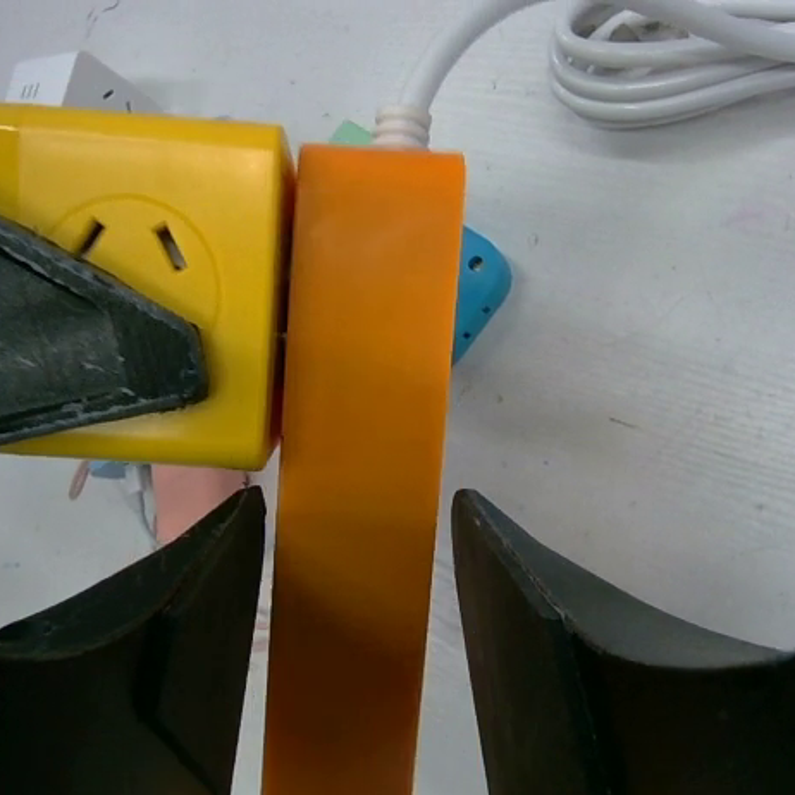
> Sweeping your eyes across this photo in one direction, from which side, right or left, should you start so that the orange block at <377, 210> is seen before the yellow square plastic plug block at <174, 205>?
Right
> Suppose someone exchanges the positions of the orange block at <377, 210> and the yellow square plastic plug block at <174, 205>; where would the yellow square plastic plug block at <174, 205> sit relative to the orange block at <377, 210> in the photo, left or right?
Right
